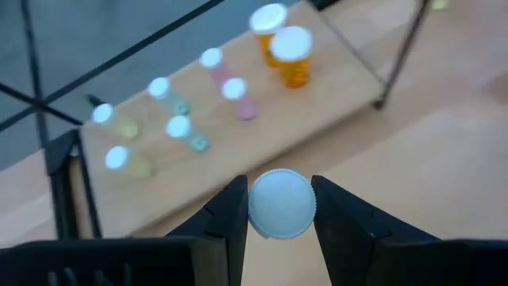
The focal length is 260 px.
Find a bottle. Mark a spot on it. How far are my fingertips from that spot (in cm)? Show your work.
Where the fingertips would meet: pixel (279, 190), depth ≈ 11.0 cm
Bottle: pixel (279, 204), depth ≈ 9.6 cm
Ahead = object depth - fingertip depth = 9.6 - 11.0 = -1.4 cm
Right of the fingertips ≈ -0.1 cm
Down from the fingertips ≈ 0.3 cm
Straight-line distance = √(ahead² + right² + down²) = √((-1.4)² + (-0.1)² + 0.3²) = 1.4 cm
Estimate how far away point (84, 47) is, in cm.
180.1
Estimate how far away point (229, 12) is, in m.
1.628
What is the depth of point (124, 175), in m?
0.352
